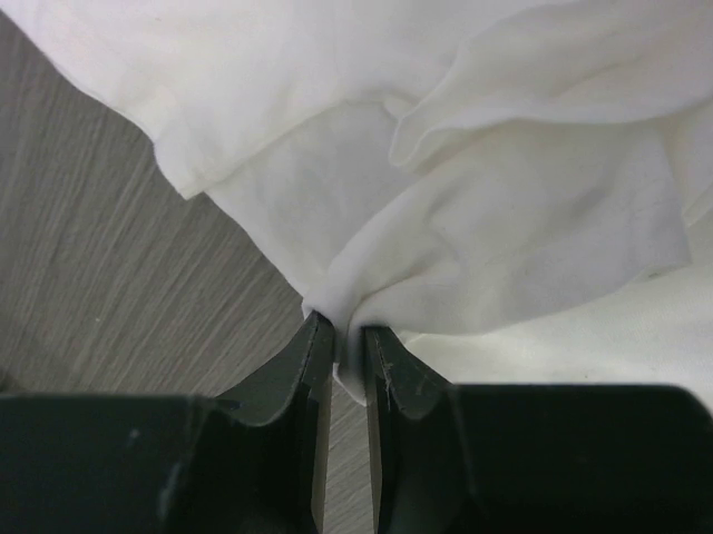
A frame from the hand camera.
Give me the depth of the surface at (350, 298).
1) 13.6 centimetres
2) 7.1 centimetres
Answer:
1
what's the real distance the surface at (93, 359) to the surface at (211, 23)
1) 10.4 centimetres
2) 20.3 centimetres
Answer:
2
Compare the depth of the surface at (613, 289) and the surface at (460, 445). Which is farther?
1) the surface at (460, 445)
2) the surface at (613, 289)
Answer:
2
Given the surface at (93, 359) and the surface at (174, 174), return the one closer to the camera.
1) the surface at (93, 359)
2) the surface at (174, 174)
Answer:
2
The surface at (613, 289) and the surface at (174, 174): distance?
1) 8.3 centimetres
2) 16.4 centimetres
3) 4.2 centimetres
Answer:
2
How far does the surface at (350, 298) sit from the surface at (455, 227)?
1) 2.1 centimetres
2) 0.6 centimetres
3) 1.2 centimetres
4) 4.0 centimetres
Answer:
4
